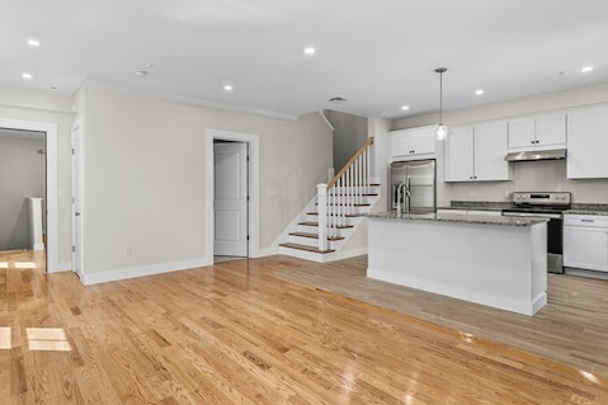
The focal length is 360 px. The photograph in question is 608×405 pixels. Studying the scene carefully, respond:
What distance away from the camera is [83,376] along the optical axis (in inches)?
91.4

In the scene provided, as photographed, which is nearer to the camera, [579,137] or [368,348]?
[368,348]

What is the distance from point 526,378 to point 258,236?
181 inches

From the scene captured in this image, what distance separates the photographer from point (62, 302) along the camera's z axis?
3800 millimetres

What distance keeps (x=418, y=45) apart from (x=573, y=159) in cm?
323

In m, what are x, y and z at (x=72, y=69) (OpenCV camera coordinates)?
(-2.69, -1.55, 4.08)

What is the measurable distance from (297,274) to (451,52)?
10.7ft

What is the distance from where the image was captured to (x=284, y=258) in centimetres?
626

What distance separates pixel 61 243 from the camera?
5.16m

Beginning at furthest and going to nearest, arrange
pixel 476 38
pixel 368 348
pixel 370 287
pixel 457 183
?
pixel 457 183
pixel 370 287
pixel 476 38
pixel 368 348

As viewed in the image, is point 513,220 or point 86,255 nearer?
point 513,220

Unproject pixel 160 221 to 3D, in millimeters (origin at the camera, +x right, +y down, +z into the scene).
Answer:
(-2077, 271, 5142)

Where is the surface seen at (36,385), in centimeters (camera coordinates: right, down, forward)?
(-167, 113, 221)

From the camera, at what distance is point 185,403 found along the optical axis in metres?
2.06

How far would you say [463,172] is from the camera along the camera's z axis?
6292 millimetres

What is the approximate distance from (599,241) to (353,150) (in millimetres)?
5283

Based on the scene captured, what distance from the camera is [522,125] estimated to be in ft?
18.5

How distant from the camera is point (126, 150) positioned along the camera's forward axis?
480cm

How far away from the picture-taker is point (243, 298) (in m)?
3.96

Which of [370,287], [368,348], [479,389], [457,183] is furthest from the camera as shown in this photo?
[457,183]

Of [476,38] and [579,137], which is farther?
[579,137]

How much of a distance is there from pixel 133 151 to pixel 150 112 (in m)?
0.62

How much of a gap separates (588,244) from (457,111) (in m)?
2.87
